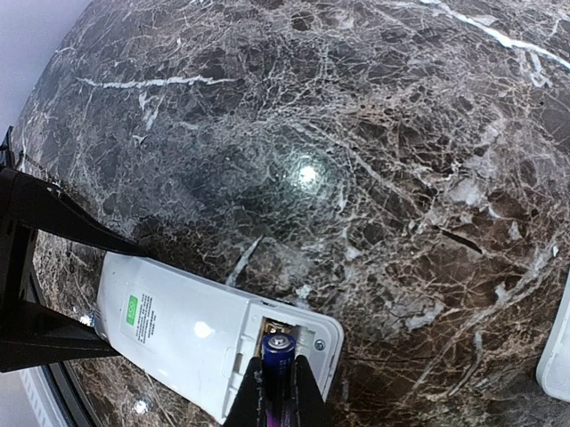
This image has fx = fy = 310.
### how far away is the surface at x=465, y=85 from the camera in this shot
A rough figure will do. Answer in a sentence.
The distance from the camera to the surface at x=465, y=85 is 0.11 m.

### how far away is the surface at x=194, y=397 from the camera in this shot
A rough figure will do. Answer in a sentence.
The distance from the camera to the surface at x=194, y=397 is 0.11 m.

### how far away is the surface at x=40, y=232 from the camera in this shot
A rough figure will do. Answer in a sentence.
The distance from the camera to the surface at x=40, y=232 is 0.25 m.

### how far away is the surface at x=215, y=352 from the camera in this shot
A rough figure will do. Answer in a sentence.
The distance from the camera to the surface at x=215, y=352 is 0.11 m.

### how far away is the surface at x=321, y=94 from the camera in this shot
A rough figure will do. Answer in a sentence.
The distance from the camera to the surface at x=321, y=94 is 0.14 m.

### how far away is the surface at x=109, y=223 from the camera in this shot
A rough figure will do. Answer in a sentence.
The distance from the camera to the surface at x=109, y=223 is 0.19 m.

